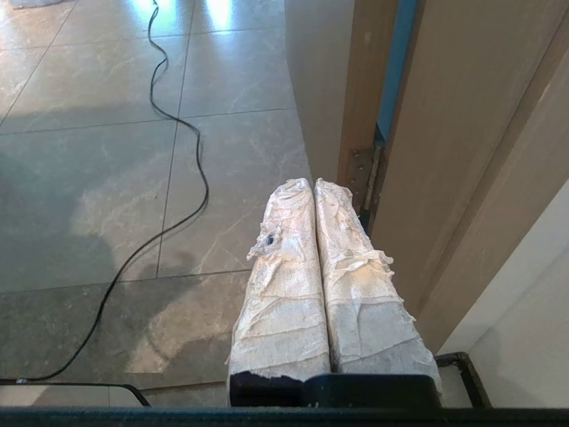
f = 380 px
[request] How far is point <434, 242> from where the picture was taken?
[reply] 18 in
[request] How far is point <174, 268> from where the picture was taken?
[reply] 35 in
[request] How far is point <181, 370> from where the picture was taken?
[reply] 29 in
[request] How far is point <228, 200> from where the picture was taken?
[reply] 40 in
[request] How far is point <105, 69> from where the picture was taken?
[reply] 58 in
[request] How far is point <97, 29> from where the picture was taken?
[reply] 67 in
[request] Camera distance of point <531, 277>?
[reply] 21 in
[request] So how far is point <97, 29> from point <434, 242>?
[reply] 72 in
